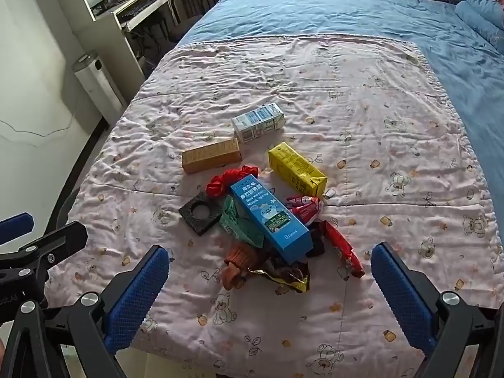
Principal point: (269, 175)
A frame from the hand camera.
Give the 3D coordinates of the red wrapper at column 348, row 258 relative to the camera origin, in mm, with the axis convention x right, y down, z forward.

(125, 128, 364)

